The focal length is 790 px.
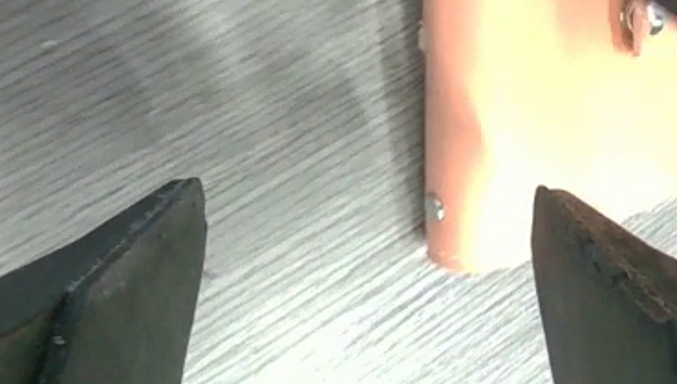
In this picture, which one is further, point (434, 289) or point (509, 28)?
point (434, 289)

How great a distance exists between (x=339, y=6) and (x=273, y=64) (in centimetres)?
1.8

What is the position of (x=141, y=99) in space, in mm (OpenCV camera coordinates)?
(-38, -18, 155)

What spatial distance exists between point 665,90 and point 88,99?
13.0 cm

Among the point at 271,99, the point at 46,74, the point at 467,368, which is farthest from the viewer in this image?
the point at 467,368

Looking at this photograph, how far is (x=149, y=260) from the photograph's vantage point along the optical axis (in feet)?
0.383

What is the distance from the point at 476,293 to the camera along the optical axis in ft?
0.700

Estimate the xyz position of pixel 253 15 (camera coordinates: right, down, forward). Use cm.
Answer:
(-1.7, -3.5, 15.6)

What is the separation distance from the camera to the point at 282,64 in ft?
0.536

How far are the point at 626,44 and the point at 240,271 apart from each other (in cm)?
10.1

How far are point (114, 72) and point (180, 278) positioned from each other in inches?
1.71

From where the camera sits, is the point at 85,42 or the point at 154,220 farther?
the point at 85,42

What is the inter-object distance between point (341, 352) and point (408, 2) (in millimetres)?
88

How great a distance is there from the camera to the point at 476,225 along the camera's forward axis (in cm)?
18.0

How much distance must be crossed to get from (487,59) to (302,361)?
0.284 feet

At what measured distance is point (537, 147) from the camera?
0.176m

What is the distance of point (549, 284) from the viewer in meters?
0.134

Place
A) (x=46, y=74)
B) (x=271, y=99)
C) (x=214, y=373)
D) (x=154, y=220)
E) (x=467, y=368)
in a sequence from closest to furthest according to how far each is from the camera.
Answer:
(x=154, y=220) < (x=46, y=74) < (x=271, y=99) < (x=214, y=373) < (x=467, y=368)

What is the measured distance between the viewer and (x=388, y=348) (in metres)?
0.208

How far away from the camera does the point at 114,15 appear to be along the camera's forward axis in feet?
0.479

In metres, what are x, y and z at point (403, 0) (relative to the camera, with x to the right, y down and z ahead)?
(0.014, -0.042, 0.168)

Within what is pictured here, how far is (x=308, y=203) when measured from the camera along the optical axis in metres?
0.180

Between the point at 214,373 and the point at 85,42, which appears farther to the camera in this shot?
the point at 214,373
